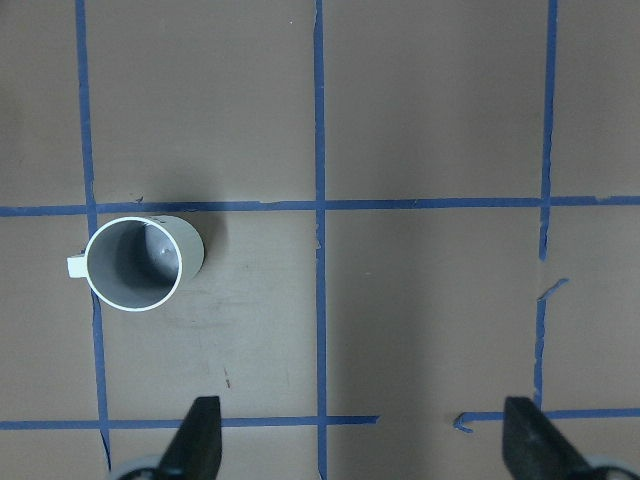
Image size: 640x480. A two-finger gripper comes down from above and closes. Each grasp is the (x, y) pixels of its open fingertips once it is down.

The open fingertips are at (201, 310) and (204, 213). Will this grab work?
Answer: No

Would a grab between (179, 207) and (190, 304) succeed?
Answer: No

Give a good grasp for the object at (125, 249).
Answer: [[125, 213], [164, 305]]

